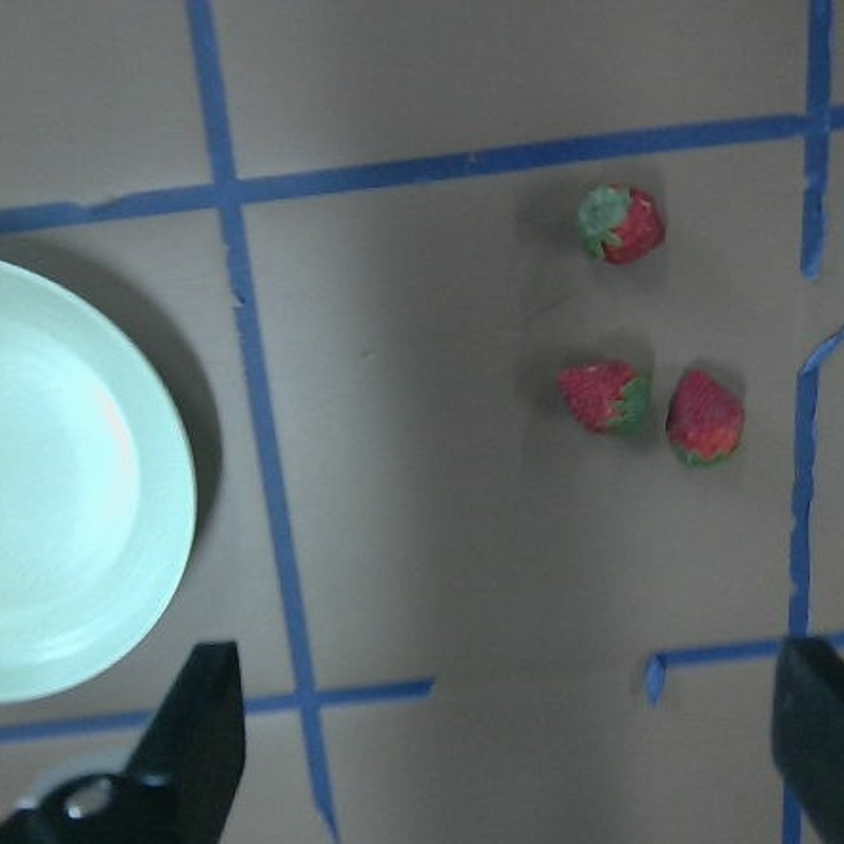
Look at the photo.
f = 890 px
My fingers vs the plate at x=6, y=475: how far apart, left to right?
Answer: left by 8.1 in
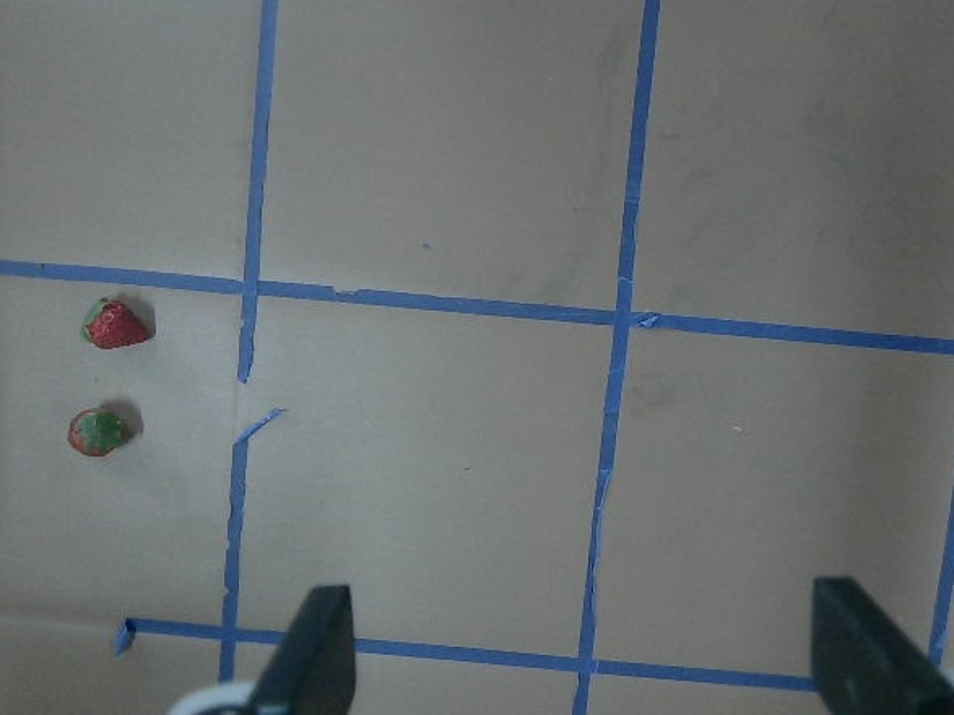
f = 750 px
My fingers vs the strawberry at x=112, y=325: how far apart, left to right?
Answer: left by 10.6 in
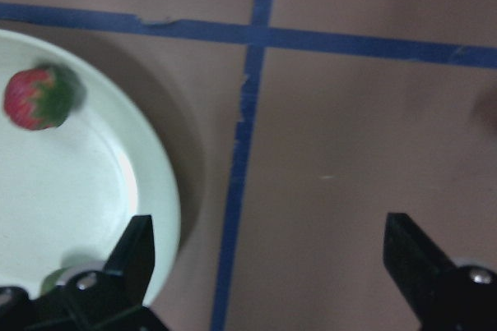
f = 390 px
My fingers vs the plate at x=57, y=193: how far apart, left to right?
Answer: left by 4.8 in
